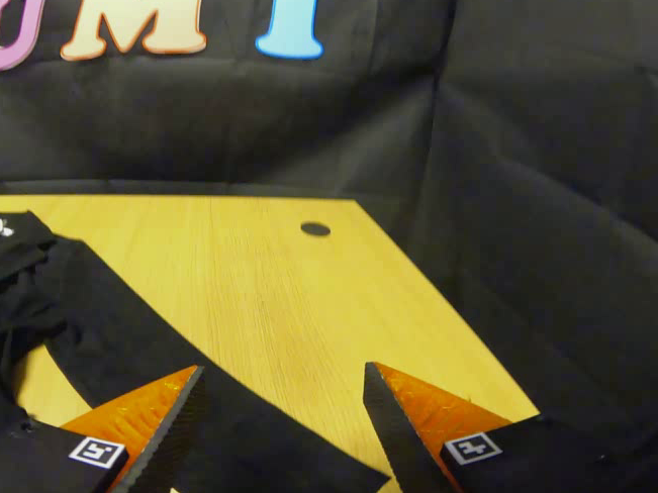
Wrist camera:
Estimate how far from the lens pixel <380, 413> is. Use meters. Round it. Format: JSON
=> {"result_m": 0.13}
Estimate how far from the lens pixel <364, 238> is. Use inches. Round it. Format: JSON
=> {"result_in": 22}
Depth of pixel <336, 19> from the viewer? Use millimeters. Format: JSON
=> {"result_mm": 634}
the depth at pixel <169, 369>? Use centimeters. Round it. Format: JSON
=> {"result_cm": 25}
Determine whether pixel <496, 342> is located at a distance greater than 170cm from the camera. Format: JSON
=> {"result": false}
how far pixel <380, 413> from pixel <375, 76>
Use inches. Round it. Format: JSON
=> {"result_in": 34}
